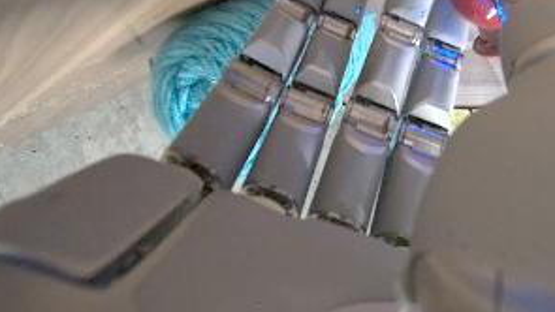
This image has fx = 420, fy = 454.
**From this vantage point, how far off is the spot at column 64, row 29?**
about 0.162 metres

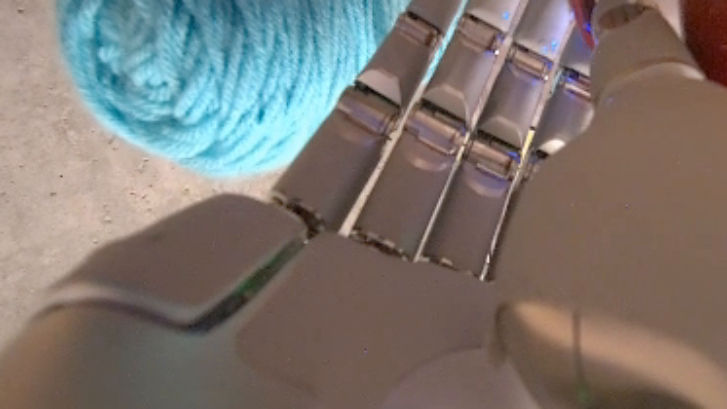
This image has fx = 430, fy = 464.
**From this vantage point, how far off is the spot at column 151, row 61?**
about 0.144 metres

